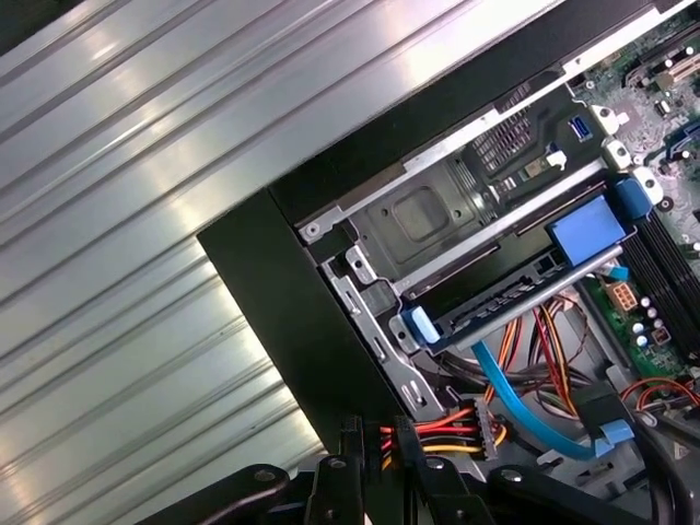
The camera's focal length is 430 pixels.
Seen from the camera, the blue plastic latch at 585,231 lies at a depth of 186 millimeters.
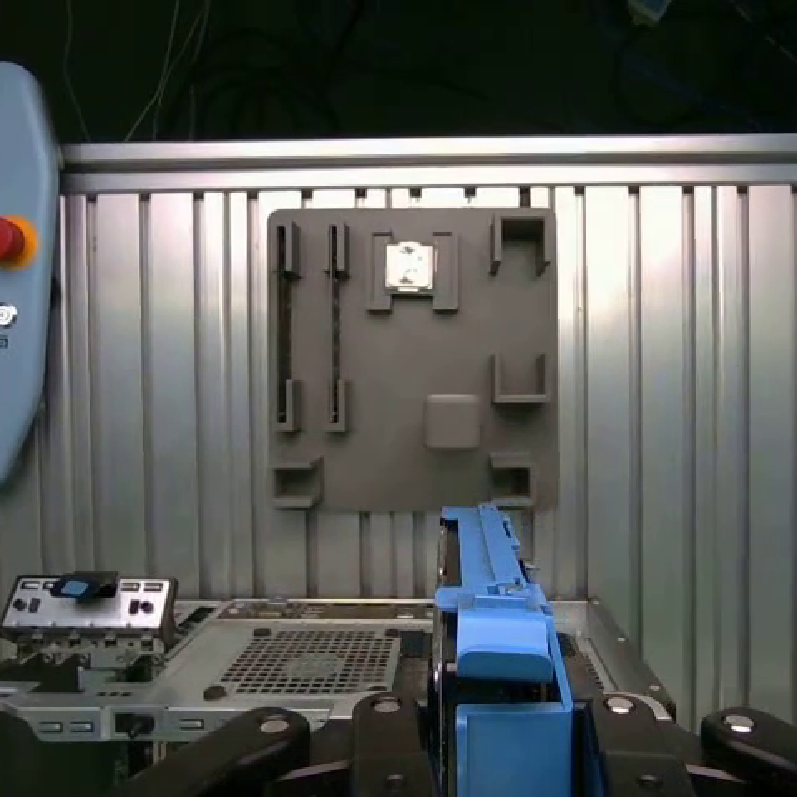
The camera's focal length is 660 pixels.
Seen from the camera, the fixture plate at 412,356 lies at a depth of 472 millimeters.
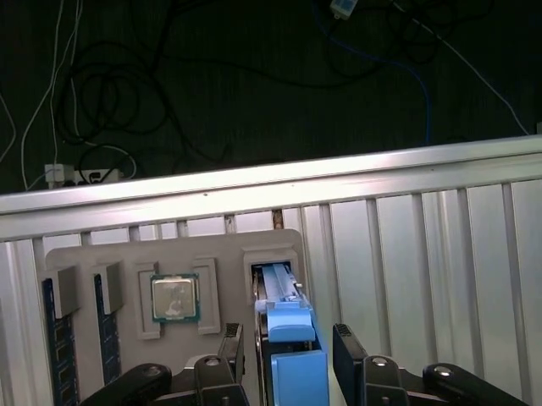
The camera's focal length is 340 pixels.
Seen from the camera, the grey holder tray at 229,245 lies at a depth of 272 millimeters.
